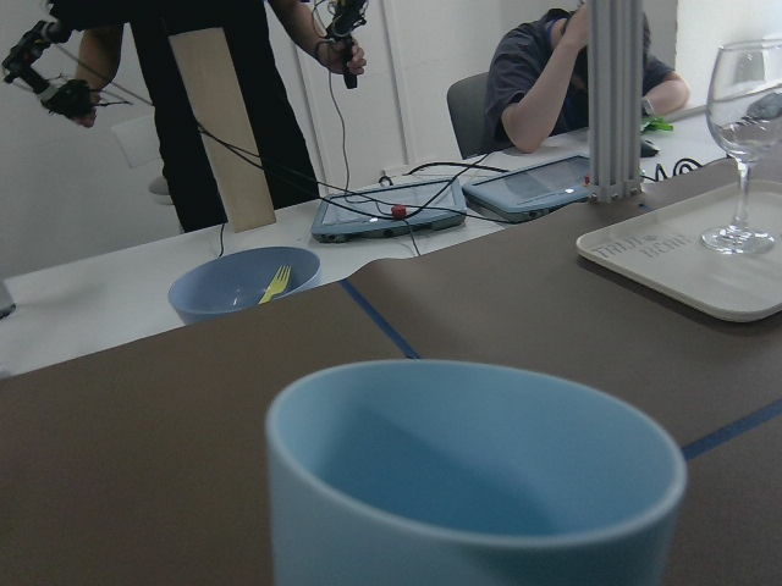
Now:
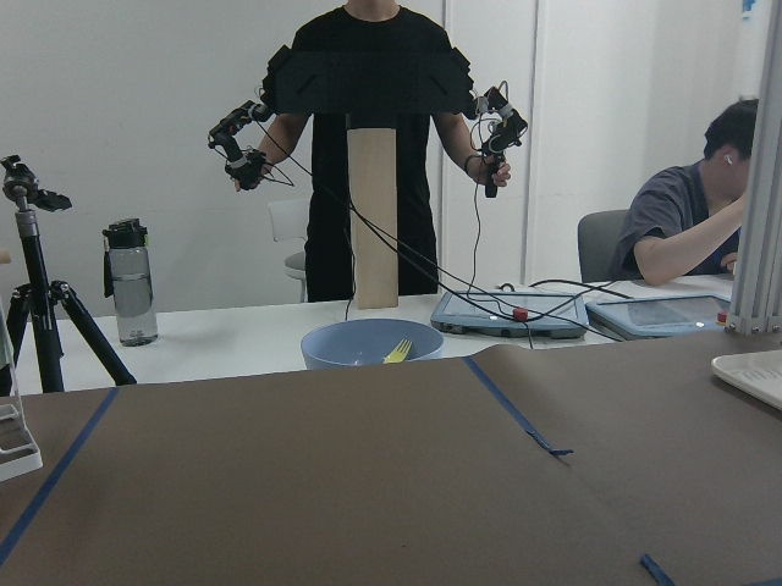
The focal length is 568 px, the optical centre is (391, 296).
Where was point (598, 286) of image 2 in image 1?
[473, 163]
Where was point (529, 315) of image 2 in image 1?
[408, 211]
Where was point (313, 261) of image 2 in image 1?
[174, 188]
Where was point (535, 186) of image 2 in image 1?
[400, 58]
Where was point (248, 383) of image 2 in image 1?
[115, 362]
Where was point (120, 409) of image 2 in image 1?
out of view
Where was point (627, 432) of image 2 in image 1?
[504, 336]
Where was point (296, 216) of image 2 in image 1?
[147, 135]
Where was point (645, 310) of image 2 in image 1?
[519, 184]
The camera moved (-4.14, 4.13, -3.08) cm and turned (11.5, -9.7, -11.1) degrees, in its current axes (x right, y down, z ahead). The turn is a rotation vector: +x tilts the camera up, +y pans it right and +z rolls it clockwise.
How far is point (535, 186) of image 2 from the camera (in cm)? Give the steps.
Match in image 1: (400, 58)
Lens distortion: small
Corrected for the turn = (400, 58) rotated by (-11.5, 9.7, 11.1) degrees = (527, 194)
Shift in x = 527 − 535 = -8 px, too small to triangulate
Depth ≈ 265.8 cm
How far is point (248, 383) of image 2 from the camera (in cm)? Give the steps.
Match in image 1: (115, 362)
Lens distortion: small
Corrected for the turn = (115, 362) rotated by (-11.5, 9.7, 11.1) degrees = (201, 428)
Shift in x = 201 − 248 = -47 px
Pixels from centre = 201 − 391 = -190 px
Depth = (focal length × move right − pixels from centre × move ahead) ÷ shift = (568 × (-4.14) − (-190) × (-3.08)) ÷ (-47) = (-2351.52 − 585.2) ÷ (-47) = -2936.72 ÷ (-47) = 62.5 cm
